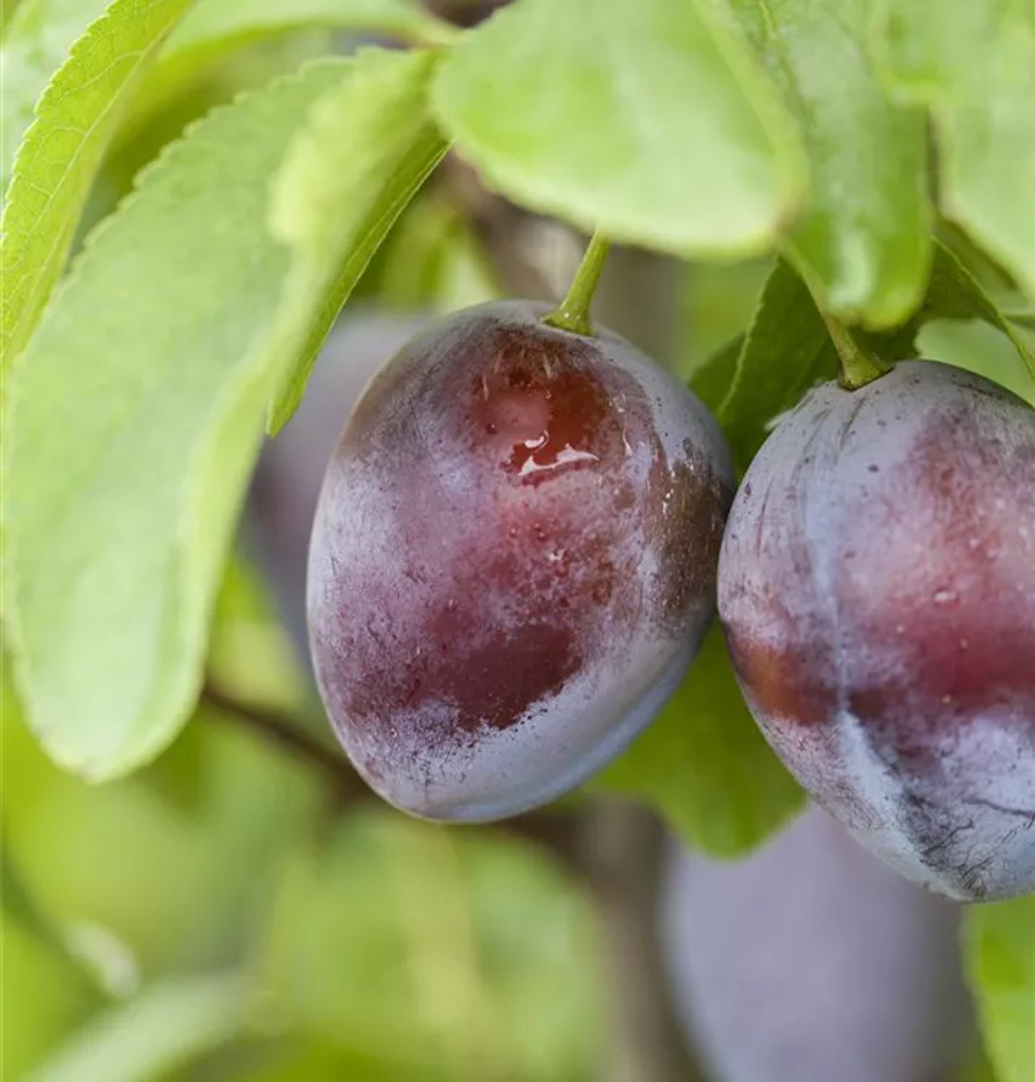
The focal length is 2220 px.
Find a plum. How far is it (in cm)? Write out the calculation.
Pixel: (511, 561)
Opposite edges: (428, 817), (580, 336)
Apparent span = √((580 − 428)² + (817 − 336)²) = 504 px
True span ≈ 4.1 cm
Distance = focal length × true span / apparent span = 2220 × 4.1 / 504 = 18.1 cm
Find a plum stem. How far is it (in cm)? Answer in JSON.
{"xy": [581, 290], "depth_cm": 18.7}
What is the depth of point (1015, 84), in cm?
16.0
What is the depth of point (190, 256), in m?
0.169
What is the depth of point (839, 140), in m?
0.162
